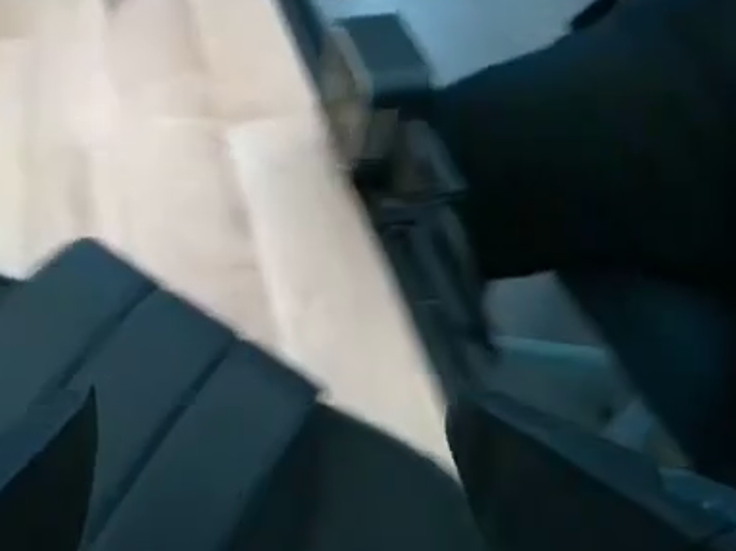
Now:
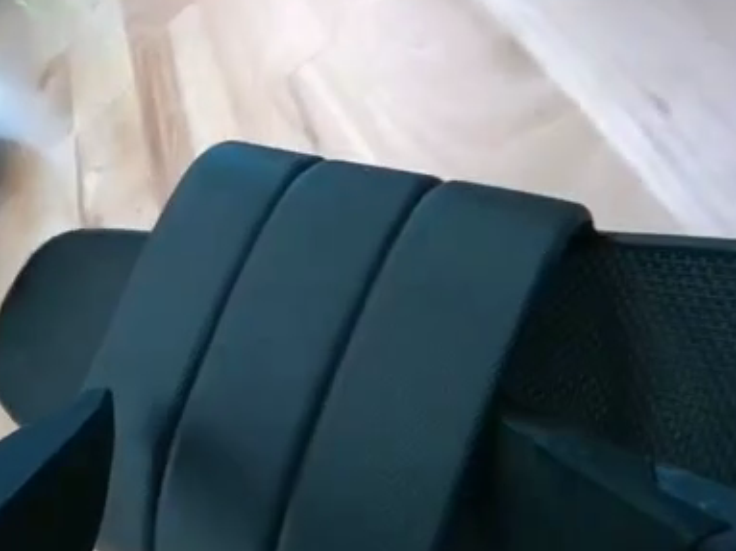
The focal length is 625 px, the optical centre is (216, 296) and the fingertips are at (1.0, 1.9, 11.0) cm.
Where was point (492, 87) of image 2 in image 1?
[219, 237]
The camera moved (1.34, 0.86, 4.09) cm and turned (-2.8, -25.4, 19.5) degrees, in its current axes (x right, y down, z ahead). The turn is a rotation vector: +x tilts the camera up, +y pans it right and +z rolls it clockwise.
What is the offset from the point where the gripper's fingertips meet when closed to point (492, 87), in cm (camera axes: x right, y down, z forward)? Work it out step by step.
In image 1: (219, 237)
Lens distortion: small
Without the rotation = (219, 237) rotated by (2.8, 25.4, -19.5) degrees = (482, 151)
Disparity in y = 151 - 87 = 64 px
Pixels from centre = 151 - 296 = -145 px
Depth = (focal length * move down - pixels from centre * move ahead) / disparity = (625 * 0.86 - (-145) * 4.09) / 64 = (537.5 - (-593.05)) / 64 = 1130.55 / 64 = 17.7 cm
Right of the camera = (x - centre x) * depth / focal length = (492 - 216) * 17.7 / 625 = 7.8 cm
Down from the camera = (y - centre y) * depth / focal length = (87 - 296) * 17.7 / 625 = -5.9 cm
Offset = (right, down, depth) - fingertips = (7.8, -5.9, 17.7) - (1.0, 1.9, 11.0) = (6.8, -7.8, 6.7) cm
Would the fingertips close on that exact spot? no
